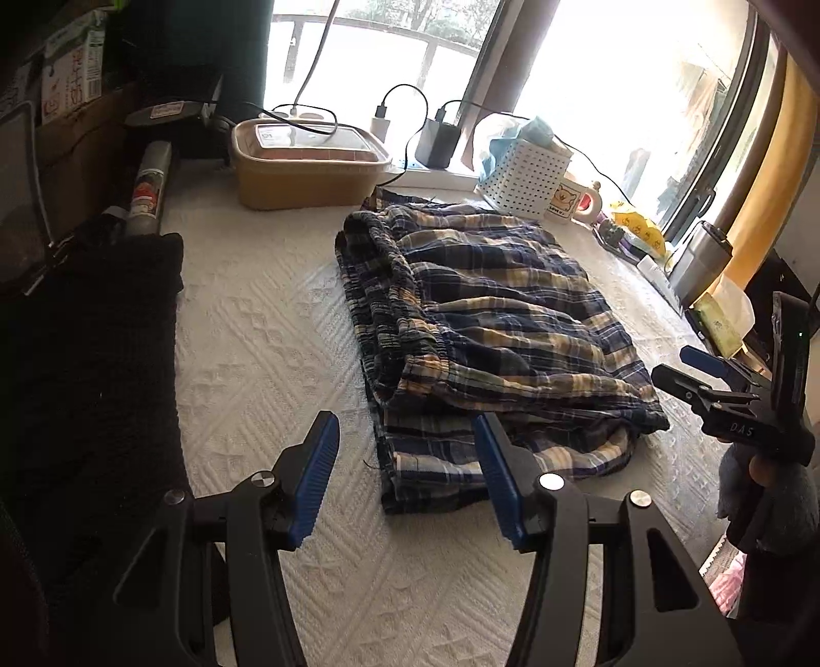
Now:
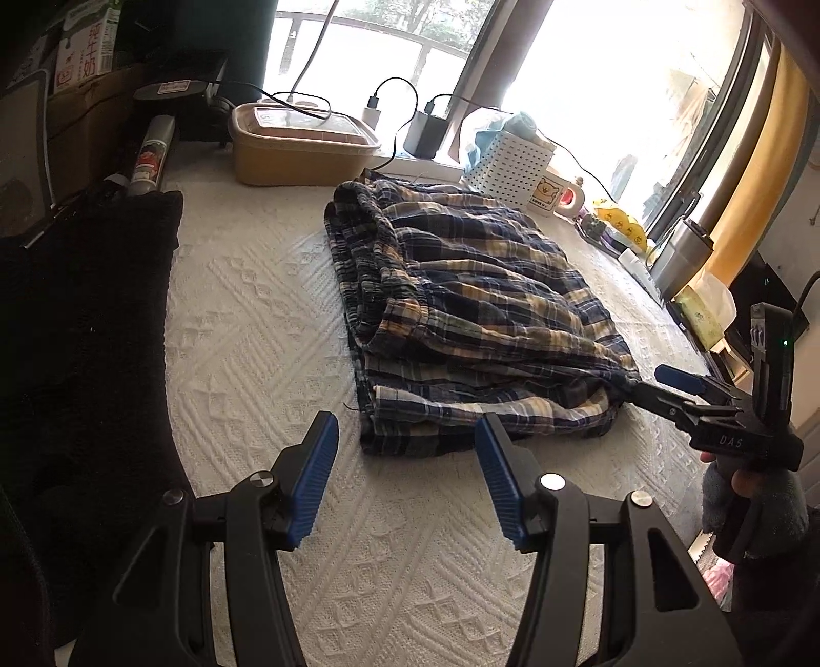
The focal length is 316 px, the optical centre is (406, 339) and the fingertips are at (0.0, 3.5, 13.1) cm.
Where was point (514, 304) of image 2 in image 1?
[537, 348]
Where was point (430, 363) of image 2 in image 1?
[450, 415]
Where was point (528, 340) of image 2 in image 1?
[551, 390]
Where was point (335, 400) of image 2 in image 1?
[355, 458]
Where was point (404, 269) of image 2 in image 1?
[422, 315]
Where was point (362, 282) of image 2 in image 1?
[379, 334]
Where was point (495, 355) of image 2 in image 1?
[517, 406]
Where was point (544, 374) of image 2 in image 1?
[565, 419]
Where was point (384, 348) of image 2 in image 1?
[403, 407]
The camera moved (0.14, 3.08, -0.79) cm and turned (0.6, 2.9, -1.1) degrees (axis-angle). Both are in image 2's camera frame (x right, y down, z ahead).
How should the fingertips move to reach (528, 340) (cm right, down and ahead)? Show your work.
Same point in image 1: (551, 390)
Lens distortion: too large to triangulate
Depth by eye ≈ 17.5 cm
Right of the camera ≈ 7.1 cm
Down from the camera ≈ 0.1 cm
From the fingertips = (right, down, depth) - fingertips = (7.1, 0.1, 17.5) - (0.0, 3.5, 13.1) = (7.1, -3.4, 4.4) cm
Is that point where the fingertips would close? no
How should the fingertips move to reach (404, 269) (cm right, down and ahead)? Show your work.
Same point in image 1: (422, 315)
Lens distortion: small
With the camera's turn undone = (422, 315) rotated by (-0.6, -2.9, 1.1) degrees = (406, 319)
Parallax in y = 319 - 269 = 50 px
Pixels from centre = 319 - 339 = -20 px
Depth = (focal length · move down - pixels from centre · move ahead) / parallax = (316 · 3.08 - (-20) · (-0.79)) / 50 = (973.28 - 15.8) / 50 = 957.48 / 50 = 19.1 cm
Right of the camera = (x - centre x) · depth / focal length = (404 - 406) · 19.1 / 316 = -0.1 cm
Down from the camera = (y - centre y) · depth / focal length = (269 - 339) · 19.1 / 316 = -4.2 cm
From the fingertips = (right, down, depth) - fingertips = (-0.1, -4.2, 19.1) - (0.0, 3.5, 13.1) = (-0.1, -7.7, 6.0) cm
Is that point where the fingertips would close? no
